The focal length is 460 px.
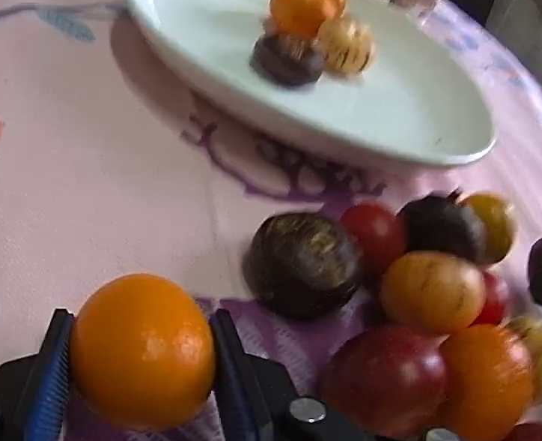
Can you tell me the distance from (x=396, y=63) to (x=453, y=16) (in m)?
0.278

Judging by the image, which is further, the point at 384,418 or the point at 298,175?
the point at 298,175

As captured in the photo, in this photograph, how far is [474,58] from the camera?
457mm

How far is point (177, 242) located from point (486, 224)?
154mm

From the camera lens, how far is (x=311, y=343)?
0.168m

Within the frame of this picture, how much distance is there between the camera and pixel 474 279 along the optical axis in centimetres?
16.4

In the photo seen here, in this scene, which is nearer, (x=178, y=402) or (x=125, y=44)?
(x=178, y=402)

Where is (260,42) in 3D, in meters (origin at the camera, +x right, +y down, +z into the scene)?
(-0.002, -0.103, 0.256)

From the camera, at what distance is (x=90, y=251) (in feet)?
0.509

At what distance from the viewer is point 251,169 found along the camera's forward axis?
0.214 m

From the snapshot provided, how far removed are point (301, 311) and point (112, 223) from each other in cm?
7.8

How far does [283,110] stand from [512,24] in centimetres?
170.8

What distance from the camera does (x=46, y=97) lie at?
19.7 centimetres

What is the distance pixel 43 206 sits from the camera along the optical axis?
0.521ft

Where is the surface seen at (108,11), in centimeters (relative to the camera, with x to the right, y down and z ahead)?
(-10.2, -14.1, 27.1)

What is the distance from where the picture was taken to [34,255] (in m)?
0.145

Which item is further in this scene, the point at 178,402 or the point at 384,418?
the point at 384,418

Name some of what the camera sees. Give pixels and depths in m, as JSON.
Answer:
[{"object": "white plate", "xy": [206, 14], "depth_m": 0.296}]
